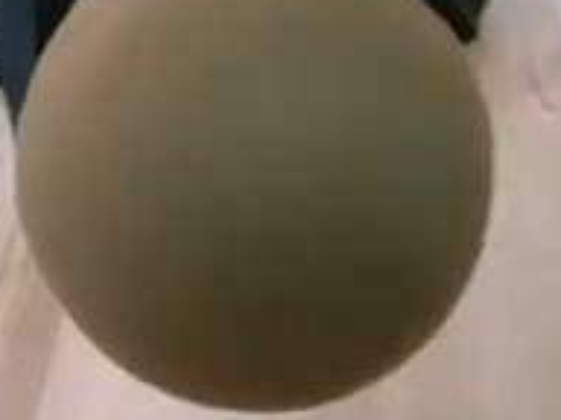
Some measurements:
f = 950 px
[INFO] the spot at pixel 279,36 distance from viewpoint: 8.4 cm
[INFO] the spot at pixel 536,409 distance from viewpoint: 23.6 cm
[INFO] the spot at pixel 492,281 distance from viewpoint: 27.6 cm
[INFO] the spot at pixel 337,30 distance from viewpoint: 8.6 cm
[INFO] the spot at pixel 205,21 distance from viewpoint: 8.4 cm
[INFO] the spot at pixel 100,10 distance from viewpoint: 9.0 cm
